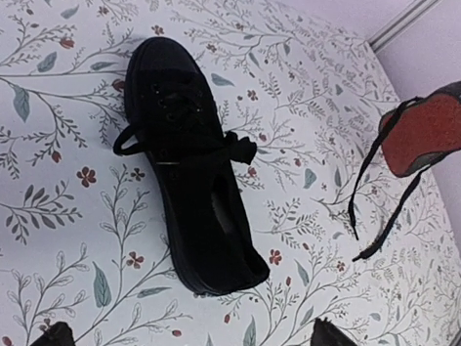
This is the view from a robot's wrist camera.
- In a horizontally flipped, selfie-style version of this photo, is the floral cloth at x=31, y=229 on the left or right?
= right
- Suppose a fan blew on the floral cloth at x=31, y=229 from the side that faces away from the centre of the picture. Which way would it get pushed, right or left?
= right
